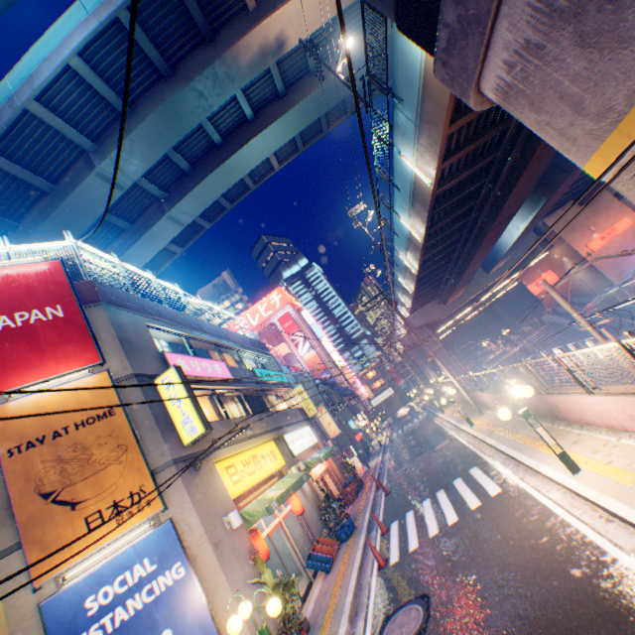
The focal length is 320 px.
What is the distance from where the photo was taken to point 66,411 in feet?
14.2

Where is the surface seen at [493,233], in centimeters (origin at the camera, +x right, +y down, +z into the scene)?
(1063, -506, 1916)

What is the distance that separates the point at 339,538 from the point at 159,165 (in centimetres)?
2461

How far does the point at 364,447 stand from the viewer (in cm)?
3422

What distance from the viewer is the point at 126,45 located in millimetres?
16000

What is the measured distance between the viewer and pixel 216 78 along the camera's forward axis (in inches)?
709

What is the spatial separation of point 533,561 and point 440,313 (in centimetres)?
2932

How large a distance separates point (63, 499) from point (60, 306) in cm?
577

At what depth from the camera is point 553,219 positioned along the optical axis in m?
32.7

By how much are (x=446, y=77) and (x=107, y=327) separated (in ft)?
39.5

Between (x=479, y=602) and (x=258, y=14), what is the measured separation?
25548 millimetres

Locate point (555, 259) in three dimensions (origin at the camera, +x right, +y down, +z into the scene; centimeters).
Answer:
(2605, -636, 3481)

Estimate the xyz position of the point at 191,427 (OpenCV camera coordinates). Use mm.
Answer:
(-3953, 3453, 10000)

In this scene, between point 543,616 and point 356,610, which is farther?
point 356,610

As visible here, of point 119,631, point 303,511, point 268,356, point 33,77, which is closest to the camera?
point 119,631

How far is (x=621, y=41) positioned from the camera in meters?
4.39

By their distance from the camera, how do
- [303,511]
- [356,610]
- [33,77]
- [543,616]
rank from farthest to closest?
[33,77] > [303,511] > [356,610] > [543,616]

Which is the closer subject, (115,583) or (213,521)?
(115,583)

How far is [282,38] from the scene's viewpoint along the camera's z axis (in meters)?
18.3

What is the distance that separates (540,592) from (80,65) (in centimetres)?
2501

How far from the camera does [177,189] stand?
2345 centimetres

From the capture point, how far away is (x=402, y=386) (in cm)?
7938

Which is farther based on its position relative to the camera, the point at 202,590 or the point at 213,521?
the point at 213,521
